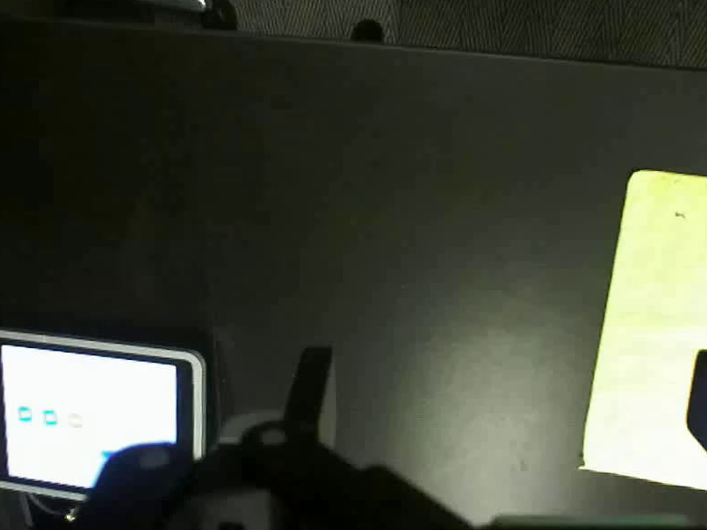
- How far is it from pixel (78, 347) over to pixel (163, 364) in cm?
- 10.4cm
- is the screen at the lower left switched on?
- Yes, it's lit up.
- Find the depth of the tablet seen at (92, 416). Use cm.
- 77.8cm
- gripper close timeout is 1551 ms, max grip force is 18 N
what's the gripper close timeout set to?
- It's set to 1551 ms.
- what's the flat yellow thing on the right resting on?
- the dark tabletop
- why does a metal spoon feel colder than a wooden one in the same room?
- Metal conducts heat away from your hand faster than wood does.
- At what distance from the camera does pixel (264, 95) appear in cm?
- 61.3cm
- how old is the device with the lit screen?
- can't tell from the photo
